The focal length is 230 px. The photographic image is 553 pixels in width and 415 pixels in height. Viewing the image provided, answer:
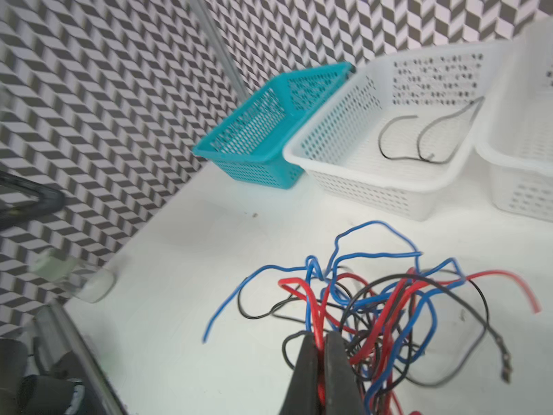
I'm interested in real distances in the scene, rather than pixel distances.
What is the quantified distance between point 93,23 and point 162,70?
0.144m

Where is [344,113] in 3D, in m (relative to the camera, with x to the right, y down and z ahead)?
(0.143, -0.180, 0.465)

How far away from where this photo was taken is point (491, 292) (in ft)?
0.710

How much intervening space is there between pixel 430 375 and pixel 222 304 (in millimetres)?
310

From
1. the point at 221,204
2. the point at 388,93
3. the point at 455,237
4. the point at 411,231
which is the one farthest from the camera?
the point at 221,204

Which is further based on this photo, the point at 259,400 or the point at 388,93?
the point at 388,93

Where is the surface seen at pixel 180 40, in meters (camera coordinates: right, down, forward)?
(-0.262, -0.441, 0.710)

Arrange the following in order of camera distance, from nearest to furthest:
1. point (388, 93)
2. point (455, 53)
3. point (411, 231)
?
1. point (411, 231)
2. point (455, 53)
3. point (388, 93)

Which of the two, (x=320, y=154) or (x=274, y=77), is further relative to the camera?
(x=274, y=77)

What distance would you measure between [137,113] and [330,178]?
56.6cm

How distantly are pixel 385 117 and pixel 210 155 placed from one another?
416 mm

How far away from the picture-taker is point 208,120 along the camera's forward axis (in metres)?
0.805

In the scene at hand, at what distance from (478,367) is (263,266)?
31.1 centimetres

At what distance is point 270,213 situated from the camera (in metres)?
0.513

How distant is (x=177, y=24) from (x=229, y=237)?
58.6cm

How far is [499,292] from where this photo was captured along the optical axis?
0.212m

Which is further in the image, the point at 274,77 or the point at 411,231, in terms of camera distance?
the point at 274,77

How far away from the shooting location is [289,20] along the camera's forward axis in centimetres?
59.3

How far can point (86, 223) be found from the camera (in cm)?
64.1

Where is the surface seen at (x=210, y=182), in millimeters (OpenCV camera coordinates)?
(-193, -69, 738)

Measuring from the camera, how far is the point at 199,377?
0.340 m

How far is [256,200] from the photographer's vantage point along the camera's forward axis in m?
0.571

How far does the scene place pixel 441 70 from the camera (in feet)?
1.402
